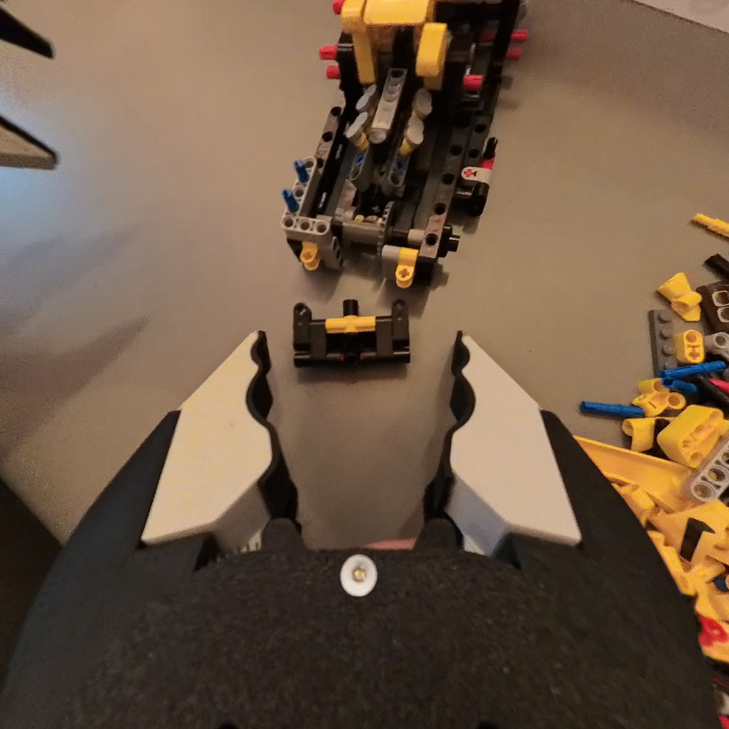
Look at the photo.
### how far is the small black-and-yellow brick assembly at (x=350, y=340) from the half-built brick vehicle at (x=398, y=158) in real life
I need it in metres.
0.087 metres.

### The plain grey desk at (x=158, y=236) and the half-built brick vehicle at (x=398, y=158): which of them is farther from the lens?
The plain grey desk.

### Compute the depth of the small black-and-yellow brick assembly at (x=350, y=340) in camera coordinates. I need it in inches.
5.9 inches.

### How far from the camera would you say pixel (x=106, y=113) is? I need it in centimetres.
20.6 centimetres.

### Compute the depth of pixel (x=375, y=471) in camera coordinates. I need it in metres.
0.147 metres.

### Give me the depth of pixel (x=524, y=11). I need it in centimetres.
16.5 centimetres.

